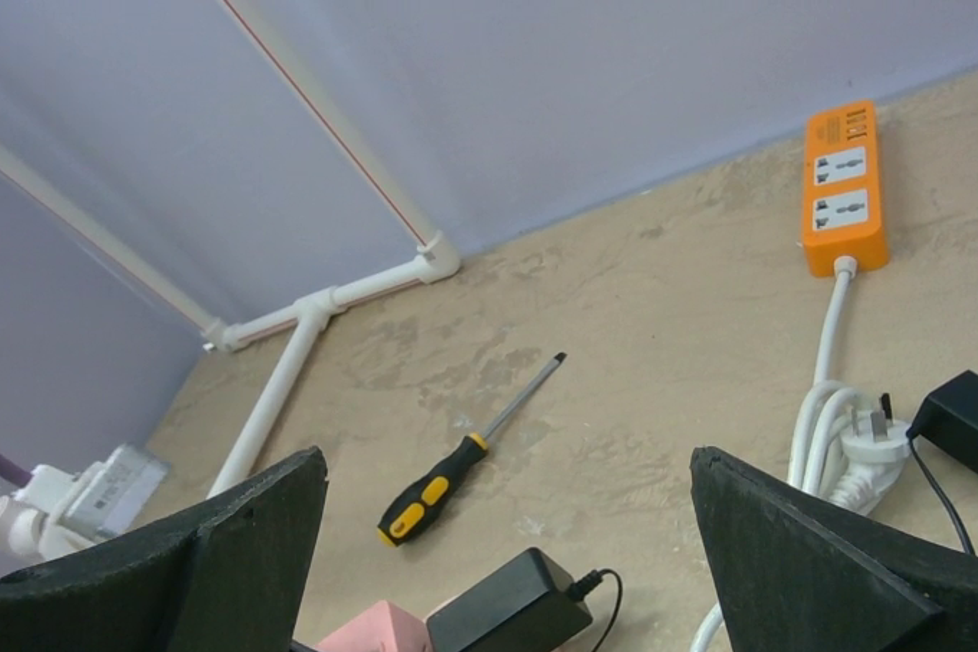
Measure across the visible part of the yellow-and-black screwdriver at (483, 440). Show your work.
Actual span: about 19.0 cm
Endpoints: (384, 541), (559, 365)
Span in the image = sqrt((559 - 384)^2 + (541 - 365)^2) = 248 px
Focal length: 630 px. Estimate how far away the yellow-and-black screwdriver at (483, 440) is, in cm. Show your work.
Depth = focal length * actual span / span in the image = 630 * 19.0 / 248 = 48.3 cm
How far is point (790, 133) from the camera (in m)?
0.581
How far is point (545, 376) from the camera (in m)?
0.507
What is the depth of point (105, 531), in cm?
25.9
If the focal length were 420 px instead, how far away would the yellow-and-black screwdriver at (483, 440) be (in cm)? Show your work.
Depth = focal length * actual span / span in the image = 420 * 19.0 / 248 = 32.2 cm
